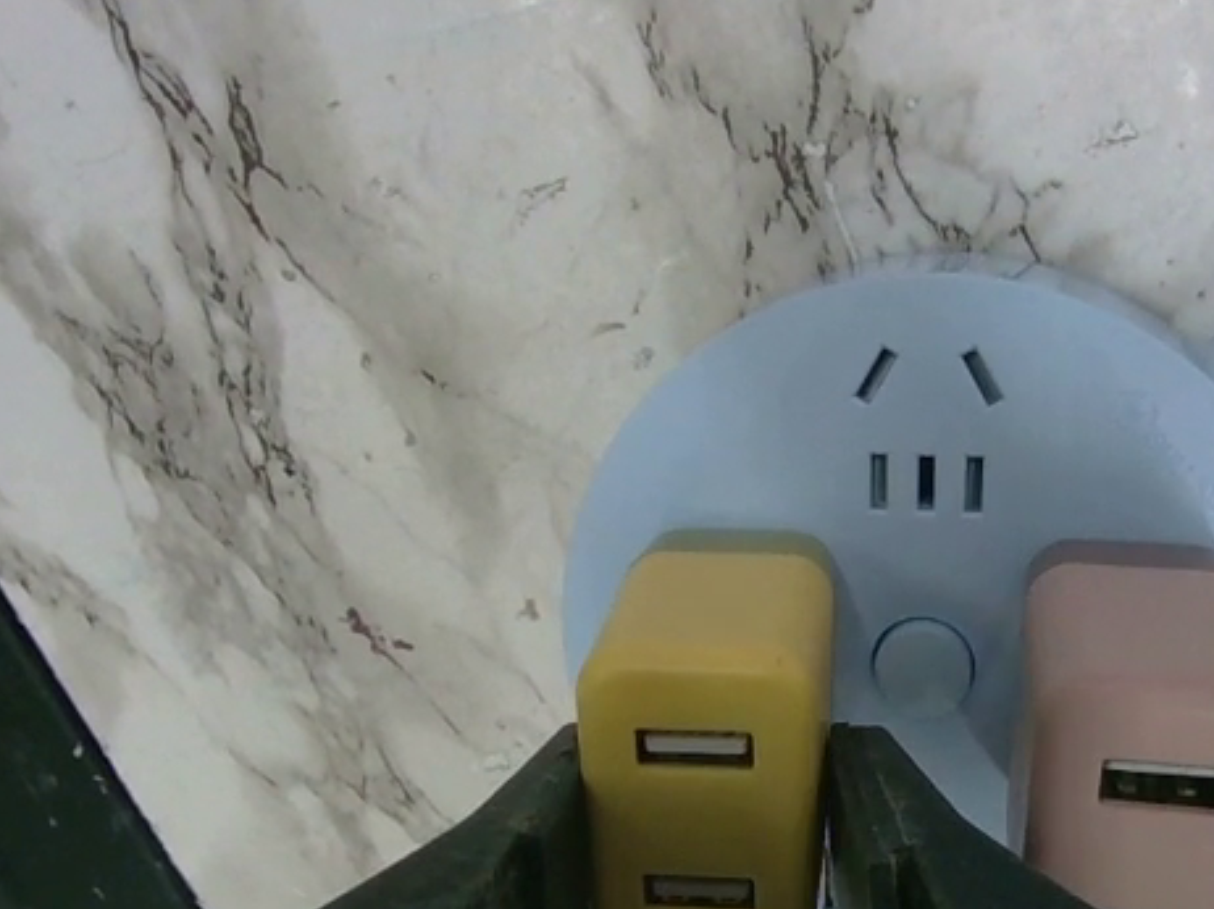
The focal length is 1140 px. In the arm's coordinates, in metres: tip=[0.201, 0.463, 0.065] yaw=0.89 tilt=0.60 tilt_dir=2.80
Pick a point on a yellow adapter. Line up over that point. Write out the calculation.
Yellow adapter: pixel (700, 700)
Going straight down, the gripper lands at: (723, 744)
Gap right in the image ≈ 0.005 m (as if seen from straight overhead; perspective puts the point's pixel left of the landing spot)
Gap up in the image ≈ 0.017 m
Image right, in the arm's axes = (cos(yaw), sin(yaw)) = (cos(0.89), sin(0.89)) = (0.629, 0.777)
Image up, in the arm's axes = (-sin(yaw), cos(yaw)) = (-0.777, 0.629)
Move = gap right × image right + gap up × image up = 0.005 × (0.629, 0.777) + 0.017 × (-0.777, 0.629) = (-0.010, 0.015) m
Target = tip + move = (0.201, 0.463) + (-0.010, 0.015) = (0.191, 0.478) m
Distance to move = √((-0.010)² + 0.015²) = 0.018 m
Already lined up (within 0.02 m)? 0.018 < 0.02, so yes
